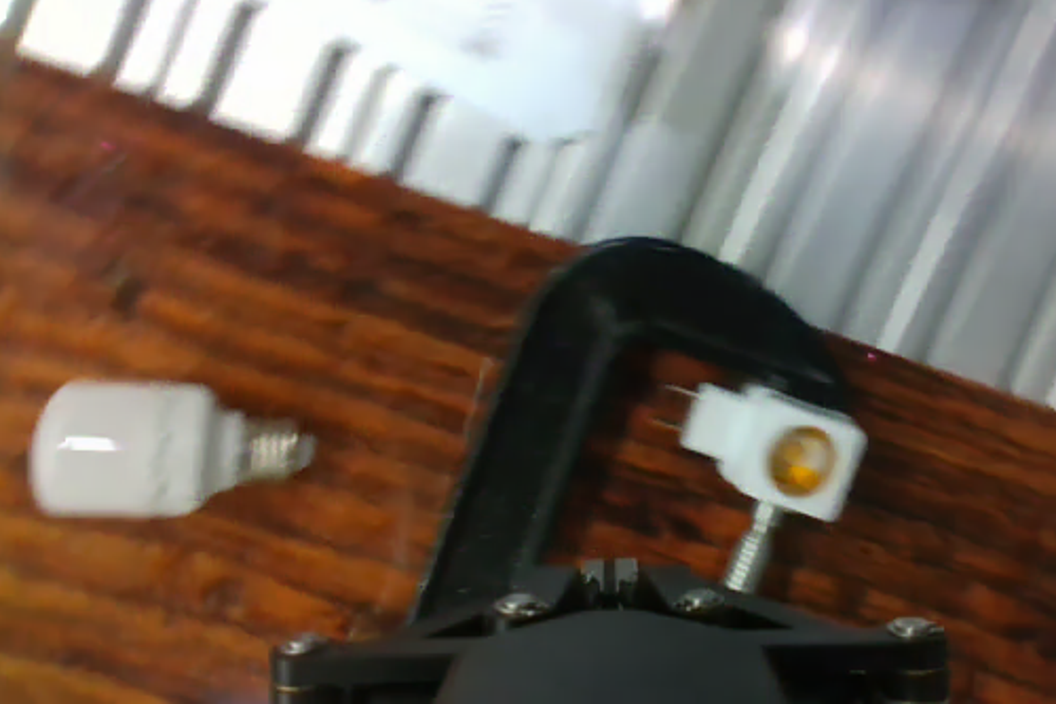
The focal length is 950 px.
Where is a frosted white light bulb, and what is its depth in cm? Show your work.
Position in the image: (142, 449)
Opposite edges: (172, 383), (172, 514)
Size in the image = 514 − 383 = 131 px
True size ≈ 4.9 cm
Distance from the camera = focal length × true size ÷ size in the image = 950 × 4.9 ÷ 131 = 35.5 cm
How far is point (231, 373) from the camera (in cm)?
39.5
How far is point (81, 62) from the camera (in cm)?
38.2
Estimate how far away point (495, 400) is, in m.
0.393
